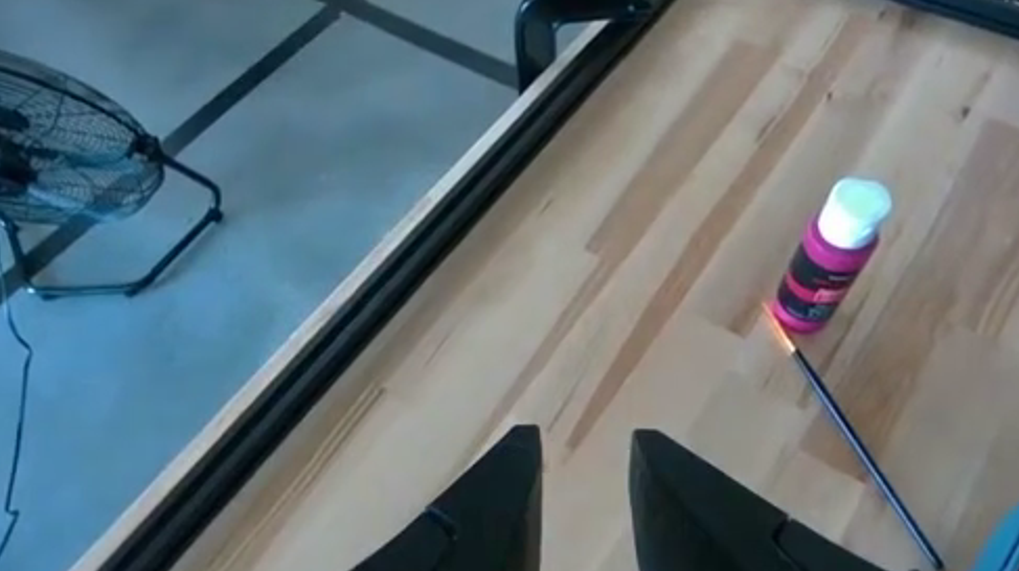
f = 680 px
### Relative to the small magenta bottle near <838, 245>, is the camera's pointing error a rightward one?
no

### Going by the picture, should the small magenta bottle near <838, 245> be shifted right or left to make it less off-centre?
left

